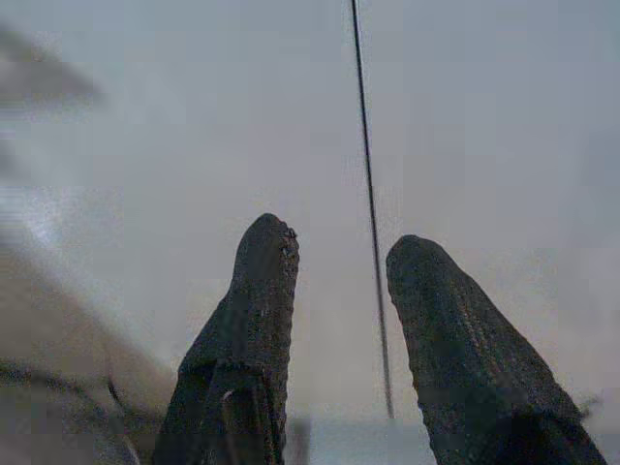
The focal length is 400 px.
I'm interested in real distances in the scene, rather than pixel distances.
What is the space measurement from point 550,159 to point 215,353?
211mm

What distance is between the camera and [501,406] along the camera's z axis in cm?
5.6

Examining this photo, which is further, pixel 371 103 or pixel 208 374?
pixel 371 103

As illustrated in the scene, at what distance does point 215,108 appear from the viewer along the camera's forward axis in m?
0.205

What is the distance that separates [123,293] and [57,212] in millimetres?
110

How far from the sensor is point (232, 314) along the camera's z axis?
6.8 centimetres

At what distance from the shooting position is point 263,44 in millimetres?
177

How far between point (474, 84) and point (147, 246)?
25.7 centimetres

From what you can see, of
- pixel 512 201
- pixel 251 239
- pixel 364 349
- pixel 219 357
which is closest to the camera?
pixel 219 357

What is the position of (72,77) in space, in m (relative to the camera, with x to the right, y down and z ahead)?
(-0.125, -0.083, 0.200)

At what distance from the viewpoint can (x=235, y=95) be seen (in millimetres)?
198

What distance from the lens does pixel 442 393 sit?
0.068m

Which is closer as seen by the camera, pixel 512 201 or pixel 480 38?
pixel 480 38

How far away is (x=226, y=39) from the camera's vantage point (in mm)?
176

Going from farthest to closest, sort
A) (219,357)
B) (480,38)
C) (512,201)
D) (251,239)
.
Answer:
(512,201)
(480,38)
(251,239)
(219,357)

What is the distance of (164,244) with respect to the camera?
1.005 feet

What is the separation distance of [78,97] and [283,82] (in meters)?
0.114

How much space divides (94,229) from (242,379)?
292 millimetres

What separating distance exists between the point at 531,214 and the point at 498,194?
28mm

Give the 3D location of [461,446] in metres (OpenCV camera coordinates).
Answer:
(0.024, 0.034, 0.062)

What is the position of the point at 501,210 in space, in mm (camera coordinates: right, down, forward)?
(116, -16, 238)

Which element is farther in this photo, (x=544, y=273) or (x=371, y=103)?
(x=544, y=273)

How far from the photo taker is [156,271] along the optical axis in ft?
1.107
